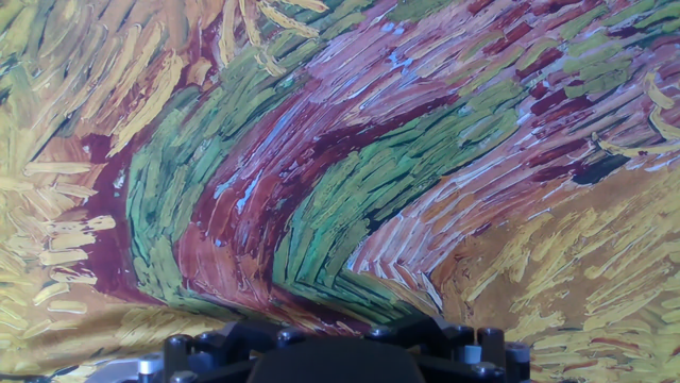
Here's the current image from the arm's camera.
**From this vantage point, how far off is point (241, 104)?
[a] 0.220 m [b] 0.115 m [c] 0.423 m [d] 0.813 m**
[c] 0.423 m

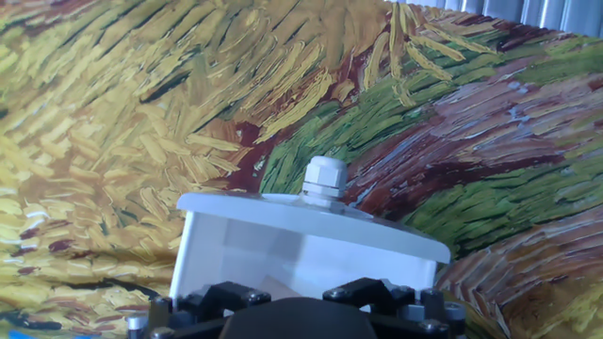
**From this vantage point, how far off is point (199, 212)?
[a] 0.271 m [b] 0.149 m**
[a] 0.271 m

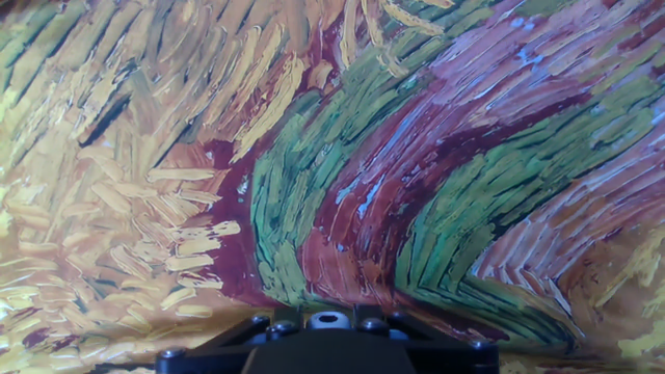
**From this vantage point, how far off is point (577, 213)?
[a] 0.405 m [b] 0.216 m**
[a] 0.405 m

